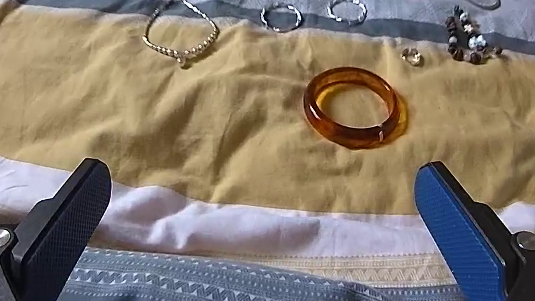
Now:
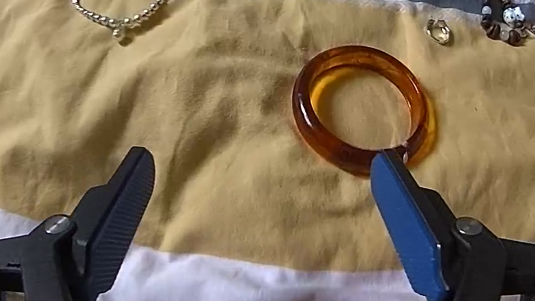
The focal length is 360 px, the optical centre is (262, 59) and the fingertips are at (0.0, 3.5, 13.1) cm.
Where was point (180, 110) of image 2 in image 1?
[228, 107]
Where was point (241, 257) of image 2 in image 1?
[269, 204]
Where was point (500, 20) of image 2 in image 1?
[464, 46]
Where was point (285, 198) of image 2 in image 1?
[299, 161]
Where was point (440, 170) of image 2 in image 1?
[408, 145]
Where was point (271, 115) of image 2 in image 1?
[289, 110]
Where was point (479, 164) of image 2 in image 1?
[439, 141]
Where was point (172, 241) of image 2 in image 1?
[219, 194]
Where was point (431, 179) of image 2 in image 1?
[400, 151]
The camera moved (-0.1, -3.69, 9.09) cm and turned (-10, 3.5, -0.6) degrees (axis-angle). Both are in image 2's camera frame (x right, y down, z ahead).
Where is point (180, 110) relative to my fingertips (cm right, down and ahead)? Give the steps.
Same point in image 1: (228, 107)
Lens distortion: small
Without the rotation = (228, 107) rotated by (10, -3.5, 0.6) degrees = (206, 44)
Shift in y = 44 - 110 = -66 px
Pixels from centre = 44 - 59 = -15 px
Depth = (focal length · move down - pixels from centre · move ahead) / shift = (360 · (-3.69) - (-15) · 9.09) / (-66) = (-1328.4 - (-136.35)) / (-66) = -1192.05 / (-66) = 18.1 cm
Right of the camera = (x - centre x) · depth / focal length = (180 - 262) · 18.1 / 360 = -4.1 cm
Down from the camera = (y - centre y) · depth / focal length = (110 - 59) · 18.1 / 360 = 2.6 cm
Offset = (right, down, depth) - fingertips = (-4.1, 2.6, 18.1) - (0.0, 3.5, 13.1) = (-4.1, -0.9, 5.0) cm
Between the fingers? no
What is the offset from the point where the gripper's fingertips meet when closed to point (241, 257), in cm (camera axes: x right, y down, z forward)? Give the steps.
Same point in image 1: (269, 204)
Lens distortion: too large to triangulate
Depth by eye ≈ 14.5 cm
Right of the camera ≈ -1.0 cm
Down from the camera ≈ 9.0 cm
Offset = (right, down, depth) - fingertips = (-1.0, 9.0, 14.5) - (0.0, 3.5, 13.1) = (-1.0, 5.5, 1.4) cm
Between the fingers? no
